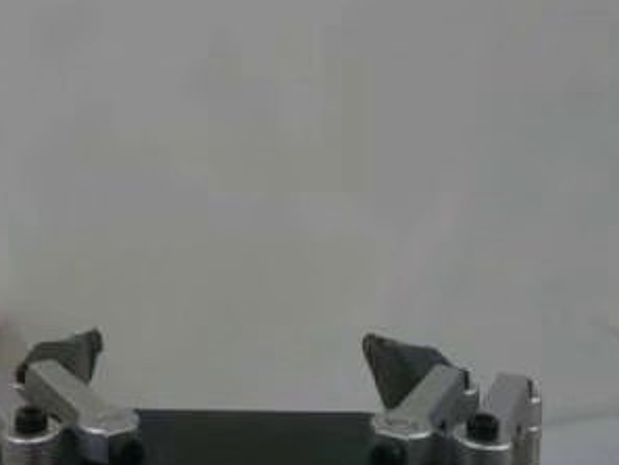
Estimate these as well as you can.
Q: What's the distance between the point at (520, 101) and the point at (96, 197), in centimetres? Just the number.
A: 43.3
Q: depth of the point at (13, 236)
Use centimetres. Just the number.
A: 71.2
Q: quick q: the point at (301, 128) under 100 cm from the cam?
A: Yep.
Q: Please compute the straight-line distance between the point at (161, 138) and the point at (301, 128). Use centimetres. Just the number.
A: 14.4
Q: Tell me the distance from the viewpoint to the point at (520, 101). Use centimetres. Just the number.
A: 68.6
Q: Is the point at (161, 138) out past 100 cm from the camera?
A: Nope.
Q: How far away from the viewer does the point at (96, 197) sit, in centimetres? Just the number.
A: 70.4
